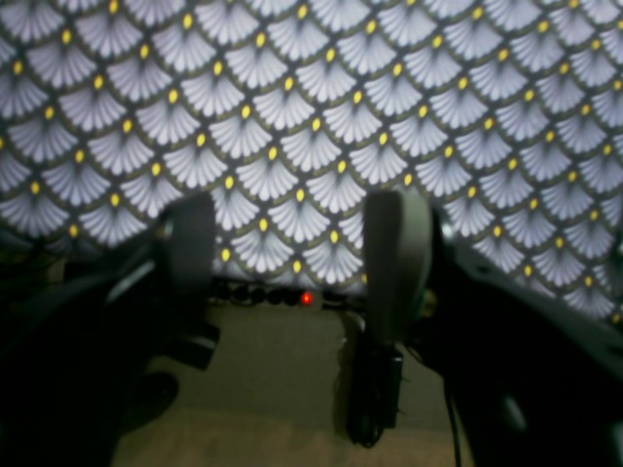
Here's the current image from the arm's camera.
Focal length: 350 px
- From pixel (x=426, y=109), how far is pixel (x=526, y=229)? Give it in mm. A rough figure will do. Leave out the unit.
= 93
- What's the z-distance of pixel (x=253, y=400) from the camera? Give it in mm. A rough figure will do. Leave out the unit.
= 971
- What's the camera's distance to pixel (x=219, y=327)? Give it in mm. A rough figure will do. Leave out the unit.
= 954
- How far does the camera sit from pixel (x=283, y=148)? Give it in mm. A rough figure will do. Leave out the unit.
= 193
- what's the gap in depth from pixel (x=195, y=131) to pixel (x=526, y=229)
Give it in mm. A rough figure will do. Leave out the unit.
= 30
- How far back from the lens is pixel (x=566, y=134)? Give it in mm. A rough figure will do. Leave out the unit.
= 215
- What depth would a depth sensor at the camera report for pixel (x=426, y=109)? Give it in mm. A rough figure will do. Leave out the unit.
= 205
